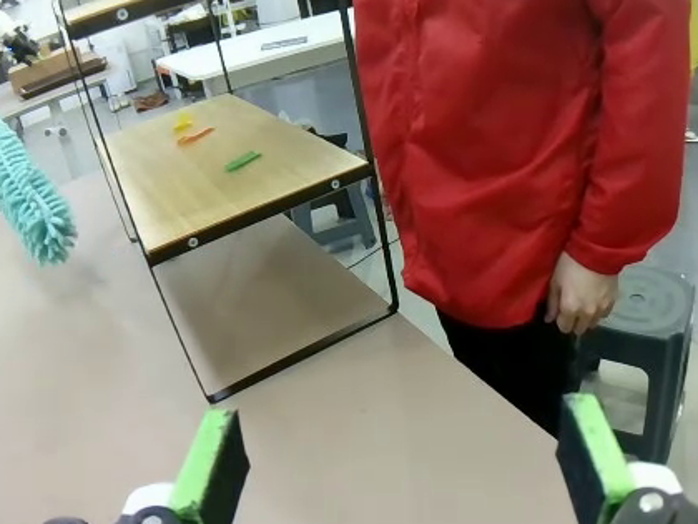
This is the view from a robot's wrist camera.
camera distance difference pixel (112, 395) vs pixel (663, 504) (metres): 0.467
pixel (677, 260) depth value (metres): 1.821
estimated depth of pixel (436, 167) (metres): 0.589
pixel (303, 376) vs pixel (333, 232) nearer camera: pixel (303, 376)
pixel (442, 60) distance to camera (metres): 0.522
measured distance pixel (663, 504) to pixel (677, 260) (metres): 2.030
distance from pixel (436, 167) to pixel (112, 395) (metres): 0.397
